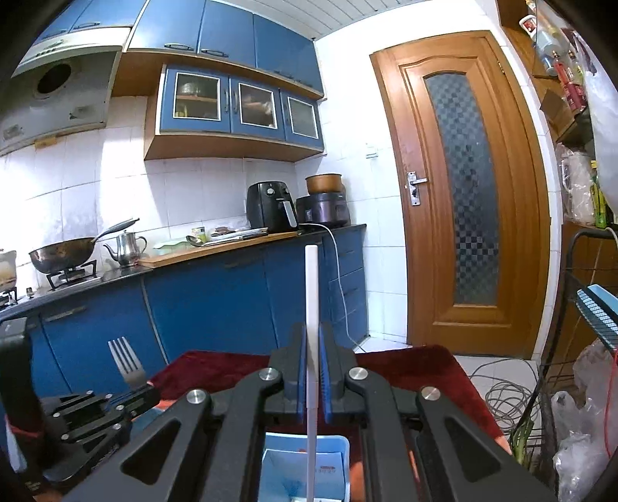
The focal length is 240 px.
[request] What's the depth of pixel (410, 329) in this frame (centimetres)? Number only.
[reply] 130.4
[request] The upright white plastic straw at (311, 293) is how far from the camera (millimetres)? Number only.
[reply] 123
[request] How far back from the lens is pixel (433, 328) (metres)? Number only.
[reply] 1.181
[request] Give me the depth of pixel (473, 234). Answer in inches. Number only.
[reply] 38.3
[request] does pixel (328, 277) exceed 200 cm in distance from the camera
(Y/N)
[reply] N
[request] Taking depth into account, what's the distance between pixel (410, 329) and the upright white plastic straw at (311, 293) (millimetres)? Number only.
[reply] 1374
